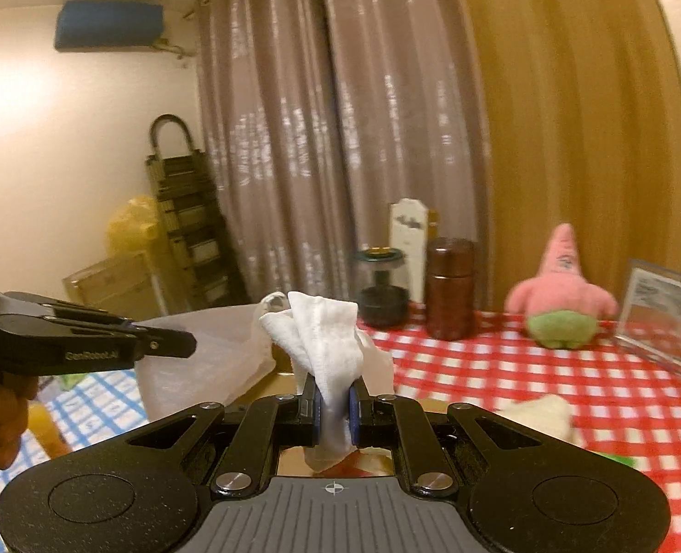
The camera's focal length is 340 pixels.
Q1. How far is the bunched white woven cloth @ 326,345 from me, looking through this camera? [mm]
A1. 124 mm

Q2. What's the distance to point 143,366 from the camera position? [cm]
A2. 20.2 cm

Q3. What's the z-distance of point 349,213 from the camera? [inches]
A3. 72.6 in

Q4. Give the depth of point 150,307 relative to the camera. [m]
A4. 1.552 m

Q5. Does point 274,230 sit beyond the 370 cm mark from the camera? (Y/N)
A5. N

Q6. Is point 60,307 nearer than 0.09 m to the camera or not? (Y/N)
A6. N

